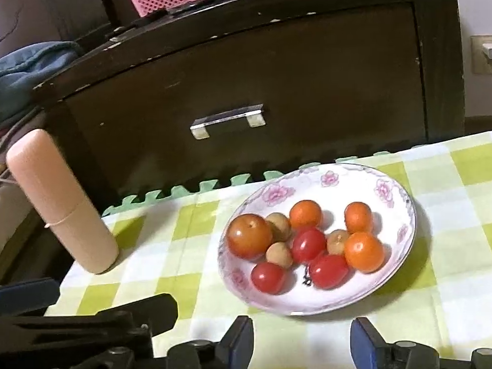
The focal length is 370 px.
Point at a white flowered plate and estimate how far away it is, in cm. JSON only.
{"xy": [390, 191], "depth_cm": 34.9}
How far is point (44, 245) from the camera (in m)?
0.449
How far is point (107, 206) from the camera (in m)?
0.545
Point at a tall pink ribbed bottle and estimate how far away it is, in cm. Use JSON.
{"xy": [64, 204], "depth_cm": 34.4}
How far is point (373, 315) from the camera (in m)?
0.296
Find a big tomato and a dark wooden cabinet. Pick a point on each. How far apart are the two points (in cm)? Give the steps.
Big tomato: at (250, 236), depth: about 33.1 cm
Dark wooden cabinet: at (247, 57), depth: about 37.0 cm
Offset in the image plane: about 19.7 cm
Depth offset = 37.0 - 33.1 = 3.9 cm
Straight-line distance = sqrt(offset in the image plane^2 + depth offset^2) = sqrt(19.7^2 + 3.9^2) = 20.1 cm
